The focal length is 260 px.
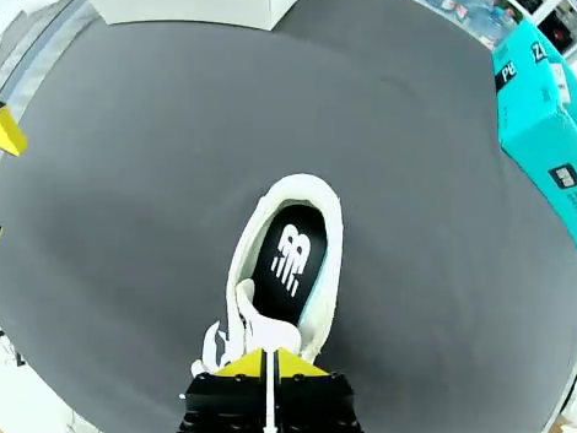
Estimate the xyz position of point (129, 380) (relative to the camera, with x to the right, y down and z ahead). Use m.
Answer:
(-0.204, 0.204, 0.233)

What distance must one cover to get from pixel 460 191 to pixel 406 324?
187 millimetres

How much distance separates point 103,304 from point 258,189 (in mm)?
241

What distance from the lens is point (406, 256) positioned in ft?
0.89

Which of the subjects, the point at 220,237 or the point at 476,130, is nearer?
the point at 220,237

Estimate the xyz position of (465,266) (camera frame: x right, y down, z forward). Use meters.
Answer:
(0.232, 0.055, 0.274)

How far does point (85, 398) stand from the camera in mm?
220

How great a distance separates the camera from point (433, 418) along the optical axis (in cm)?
23.8

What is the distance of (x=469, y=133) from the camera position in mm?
306

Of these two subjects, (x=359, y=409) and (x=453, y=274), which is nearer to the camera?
(x=359, y=409)

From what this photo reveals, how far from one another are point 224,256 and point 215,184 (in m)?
0.08

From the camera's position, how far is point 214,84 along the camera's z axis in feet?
0.98

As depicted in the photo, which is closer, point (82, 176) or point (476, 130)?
point (82, 176)

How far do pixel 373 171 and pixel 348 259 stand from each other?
10.7 centimetres

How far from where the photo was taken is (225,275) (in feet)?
0.85

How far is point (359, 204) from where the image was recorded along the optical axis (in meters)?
0.28

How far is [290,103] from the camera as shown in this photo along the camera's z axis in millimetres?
297
